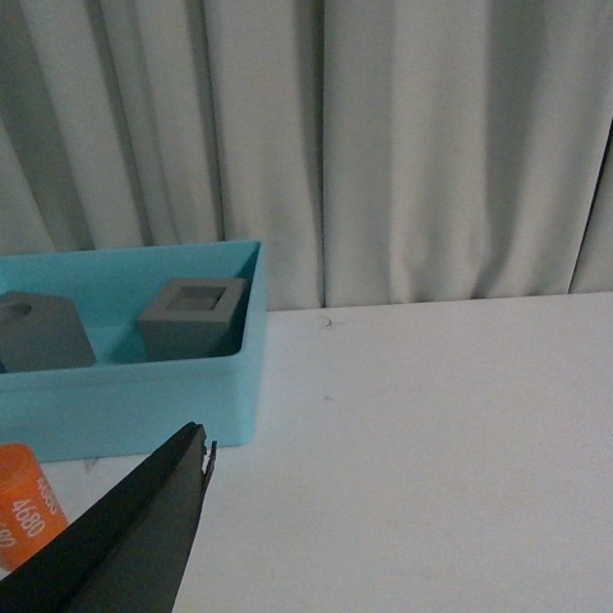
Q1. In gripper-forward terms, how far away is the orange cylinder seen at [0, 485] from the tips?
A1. 14.5cm

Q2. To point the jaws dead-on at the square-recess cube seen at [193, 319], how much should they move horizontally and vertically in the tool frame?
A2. Left: 15.7cm; down: 17.7cm

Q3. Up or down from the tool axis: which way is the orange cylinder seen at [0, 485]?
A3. Down

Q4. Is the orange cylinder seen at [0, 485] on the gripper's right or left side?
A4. Left

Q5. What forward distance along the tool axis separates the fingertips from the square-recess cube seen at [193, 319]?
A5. 33.7cm

